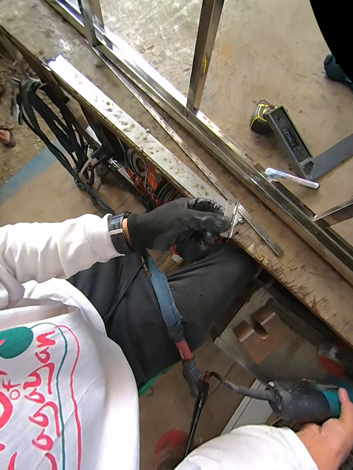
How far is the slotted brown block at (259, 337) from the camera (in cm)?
42.1
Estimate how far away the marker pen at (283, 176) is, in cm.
38.7
